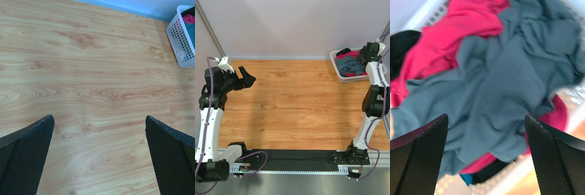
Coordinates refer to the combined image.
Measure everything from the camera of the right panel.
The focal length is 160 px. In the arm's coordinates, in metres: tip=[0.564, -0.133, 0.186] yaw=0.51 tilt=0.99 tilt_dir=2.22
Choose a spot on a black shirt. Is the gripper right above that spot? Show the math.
Black shirt: pixel (396, 52)
Going straight down, the gripper lands at: (493, 117)
Error right in the image ≈ -0.140 m
Error up in the image ≈ 0.091 m
Image right, in the arm's axes = (cos(yaw), sin(yaw)) = (cos(0.51), sin(0.51)) = (0.873, 0.488)
Image up, in the arm's axes = (-sin(yaw), cos(yaw)) = (-0.488, 0.873)
Move = error right * image right + error up * image up = -0.140 * (0.873, 0.488) + 0.091 * (-0.488, 0.873) = (-0.167, 0.011) m
Goal = tip + move = (0.564, -0.133) + (-0.167, 0.011) = (0.397, -0.122) m
Length of the move = sqrt((-0.167)^2 + 0.011^2) = 0.167 m
Lined up (within 0.02 m)? 0.167 >= 0.02, so no
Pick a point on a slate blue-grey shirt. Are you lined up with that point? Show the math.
Slate blue-grey shirt: pixel (514, 93)
Going straight down, the gripper lands at: (493, 117)
Error right in the image ≈ 0.024 m
Error up in the image ≈ 0.028 m
Image right, in the arm's axes = (cos(yaw), sin(yaw)) = (cos(0.51), sin(0.51)) = (0.873, 0.488)
Image up, in the arm's axes = (-sin(yaw), cos(yaw)) = (-0.488, 0.873)
Move = error right * image right + error up * image up = 0.024 * (0.873, 0.488) + 0.028 * (-0.488, 0.873) = (0.007, 0.036) m
Goal = tip + move = (0.564, -0.133) + (0.007, 0.036) = (0.571, -0.097) m
Length of the move = sqrt(0.007^2 + 0.036^2) = 0.037 m
Lined up (within 0.02 m)? 0.037 >= 0.02, so no
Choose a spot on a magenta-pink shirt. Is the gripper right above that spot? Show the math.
Magenta-pink shirt: pixel (453, 32)
Going straight down, the gripper lands at: (493, 117)
Error right in the image ≈ -0.053 m
Error up in the image ≈ 0.111 m
Image right, in the arm's axes = (cos(yaw), sin(yaw)) = (cos(0.51), sin(0.51)) = (0.873, 0.488)
Image up, in the arm's axes = (-sin(yaw), cos(yaw)) = (-0.488, 0.873)
Move = error right * image right + error up * image up = -0.053 * (0.873, 0.488) + 0.111 * (-0.488, 0.873) = (-0.100, 0.071) m
Goal = tip + move = (0.564, -0.133) + (-0.100, 0.071) = (0.464, -0.062) m
Length of the move = sqrt((-0.100)^2 + 0.071^2) = 0.123 m
Lined up (within 0.02 m)? 0.123 >= 0.02, so no
